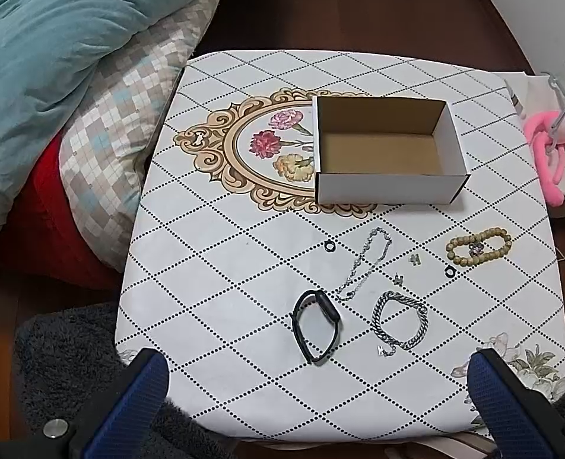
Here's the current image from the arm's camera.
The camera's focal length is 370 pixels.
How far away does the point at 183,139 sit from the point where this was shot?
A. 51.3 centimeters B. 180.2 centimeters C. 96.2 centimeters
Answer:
A. 51.3 centimeters
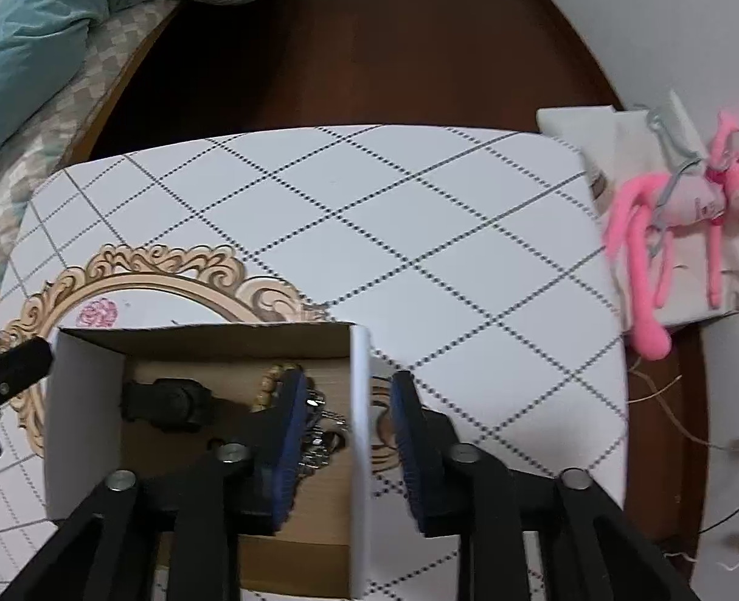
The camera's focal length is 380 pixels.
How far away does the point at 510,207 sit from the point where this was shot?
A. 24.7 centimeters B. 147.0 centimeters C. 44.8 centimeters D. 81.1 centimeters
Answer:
A. 24.7 centimeters
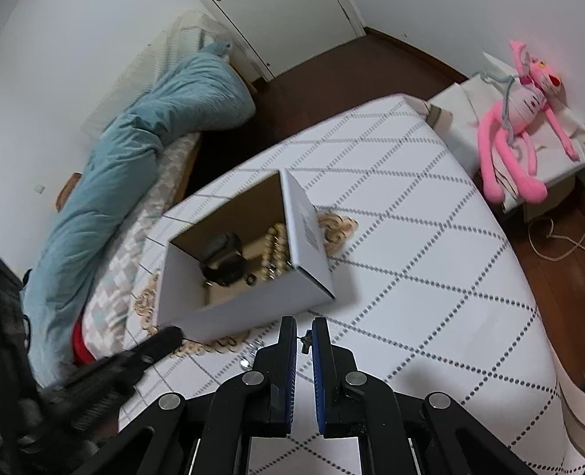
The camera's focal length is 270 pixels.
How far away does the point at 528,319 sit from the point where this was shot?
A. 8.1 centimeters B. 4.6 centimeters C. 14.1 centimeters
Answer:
C. 14.1 centimeters
